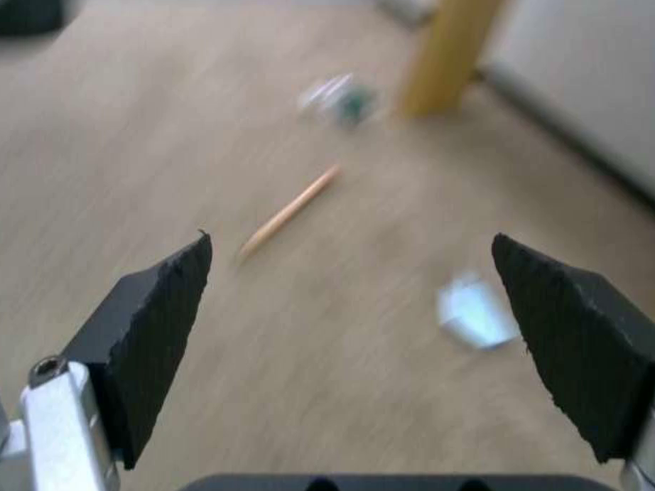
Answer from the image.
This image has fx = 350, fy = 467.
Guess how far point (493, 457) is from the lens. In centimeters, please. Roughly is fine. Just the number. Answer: 41
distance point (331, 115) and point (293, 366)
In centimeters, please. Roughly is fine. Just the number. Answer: 49
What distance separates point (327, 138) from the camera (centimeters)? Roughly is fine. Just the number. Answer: 71
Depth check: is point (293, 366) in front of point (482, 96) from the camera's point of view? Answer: yes
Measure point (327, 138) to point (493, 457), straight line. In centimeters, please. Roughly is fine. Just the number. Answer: 50
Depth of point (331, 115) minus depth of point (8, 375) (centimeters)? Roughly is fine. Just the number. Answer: 45
